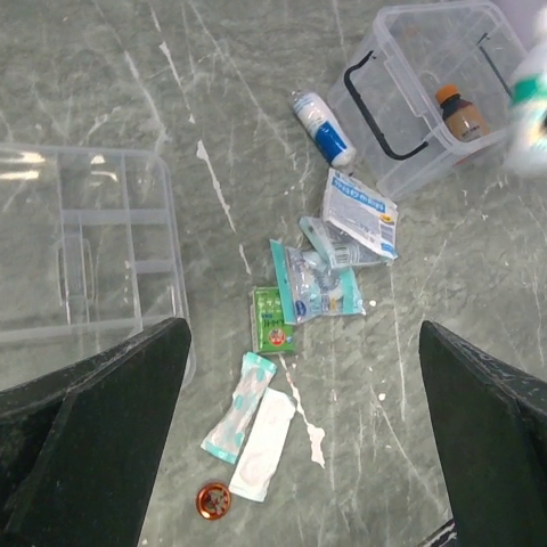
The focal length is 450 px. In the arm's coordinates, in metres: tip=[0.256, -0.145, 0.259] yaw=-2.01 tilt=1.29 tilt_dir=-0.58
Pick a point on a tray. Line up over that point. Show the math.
Tray: pixel (60, 262)
Spot straight below the gripper: (187, 404)
Gap right in the picture ~ -0.110 m
Gap up in the picture ~ 0.101 m
Picture right, in the arm's axes = (cos(yaw), sin(yaw)) = (cos(-2.01), sin(-2.01)) = (-0.425, -0.905)
Picture up, in the arm's axes = (-sin(yaw), cos(yaw)) = (0.905, -0.425)
Move = gap right * picture right + gap up * picture up = -0.110 * (-0.425, -0.905) + 0.101 * (0.905, -0.425) = (0.138, 0.057) m
Goal = tip + move = (0.256, -0.145) + (0.138, 0.057) = (0.394, -0.088) m
Length of the move = sqrt(0.138**2 + 0.057**2) = 0.149 m
Lined up to begin with (within 0.02 m)? 0.149 >= 0.02, so no
